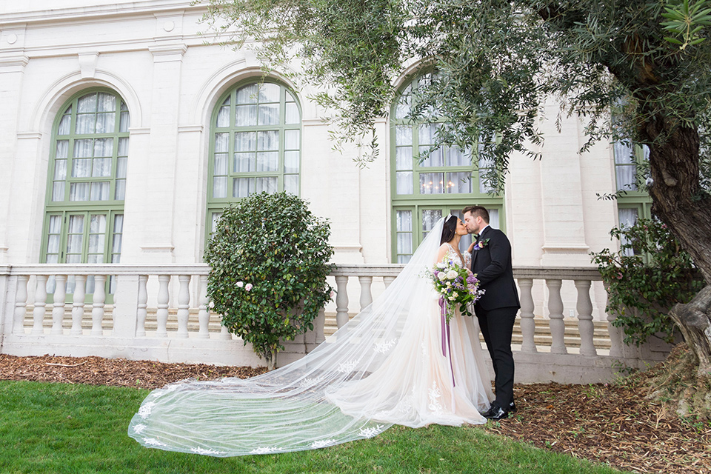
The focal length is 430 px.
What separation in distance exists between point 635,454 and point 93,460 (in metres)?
4.09

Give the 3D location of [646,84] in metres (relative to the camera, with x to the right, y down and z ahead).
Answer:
(2.53, -1.33, 3.75)

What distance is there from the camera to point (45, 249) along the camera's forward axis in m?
11.9

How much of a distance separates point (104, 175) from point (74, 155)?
44.8 inches

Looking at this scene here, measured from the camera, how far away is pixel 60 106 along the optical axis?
1217 cm

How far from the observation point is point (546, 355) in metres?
5.50

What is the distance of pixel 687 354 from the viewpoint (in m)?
4.32

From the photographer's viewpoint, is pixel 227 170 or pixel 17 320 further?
pixel 227 170

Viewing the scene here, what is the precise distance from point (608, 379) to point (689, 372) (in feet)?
3.90

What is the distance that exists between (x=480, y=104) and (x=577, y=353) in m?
3.55

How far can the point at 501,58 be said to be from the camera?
4176 mm

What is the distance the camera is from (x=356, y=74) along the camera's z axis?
4695 millimetres

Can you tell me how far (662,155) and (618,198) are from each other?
650 centimetres

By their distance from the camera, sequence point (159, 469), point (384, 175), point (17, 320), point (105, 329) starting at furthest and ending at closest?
point (384, 175) > point (105, 329) > point (17, 320) > point (159, 469)

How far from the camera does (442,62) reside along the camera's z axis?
389 centimetres

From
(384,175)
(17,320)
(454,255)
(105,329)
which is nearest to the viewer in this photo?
(454,255)

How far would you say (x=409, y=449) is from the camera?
131 inches

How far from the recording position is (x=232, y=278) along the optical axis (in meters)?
5.69

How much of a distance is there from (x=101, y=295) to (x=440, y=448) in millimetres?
5596

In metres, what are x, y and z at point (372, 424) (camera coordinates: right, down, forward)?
(0.15, 1.68, 3.86)

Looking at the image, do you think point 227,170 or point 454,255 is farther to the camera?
point 227,170

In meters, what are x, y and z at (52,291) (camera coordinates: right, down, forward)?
(-8.27, 1.48, 11.76)

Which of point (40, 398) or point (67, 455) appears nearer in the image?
point (67, 455)
